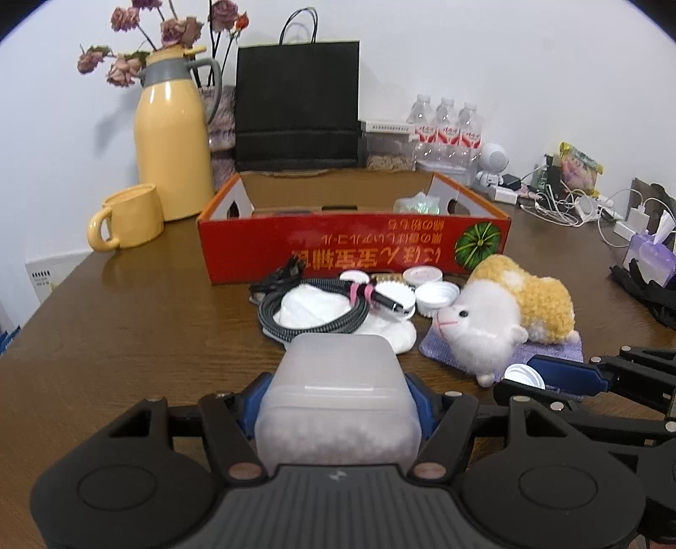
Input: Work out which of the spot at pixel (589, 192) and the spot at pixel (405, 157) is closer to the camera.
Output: The spot at pixel (405, 157)
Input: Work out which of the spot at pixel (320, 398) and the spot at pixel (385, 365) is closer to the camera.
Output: The spot at pixel (320, 398)
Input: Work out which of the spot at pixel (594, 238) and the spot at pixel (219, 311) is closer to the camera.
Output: The spot at pixel (219, 311)
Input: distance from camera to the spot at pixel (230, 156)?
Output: 59.4 centimeters
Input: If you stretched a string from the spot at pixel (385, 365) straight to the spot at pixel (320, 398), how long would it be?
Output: 3.4 centimeters
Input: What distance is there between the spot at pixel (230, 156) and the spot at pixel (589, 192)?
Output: 103.0 centimeters
